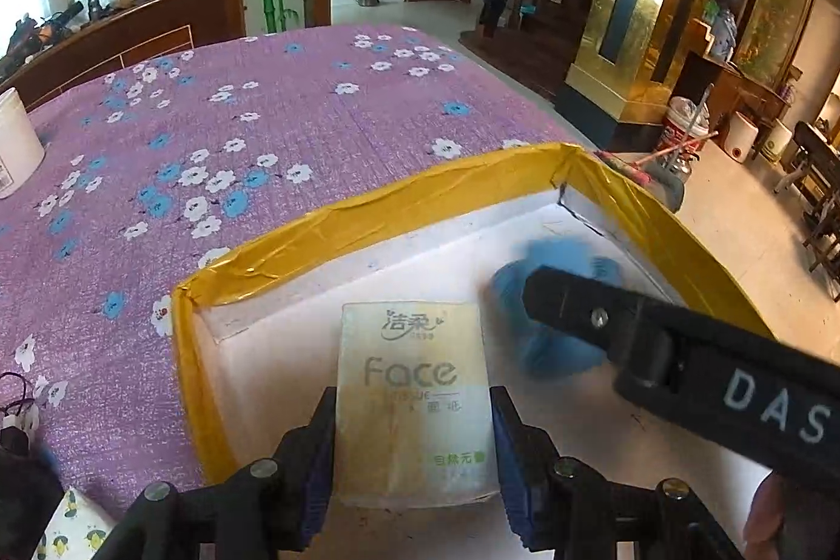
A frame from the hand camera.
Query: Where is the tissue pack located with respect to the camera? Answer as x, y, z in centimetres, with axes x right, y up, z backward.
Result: 0.0, -2.8, -10.7
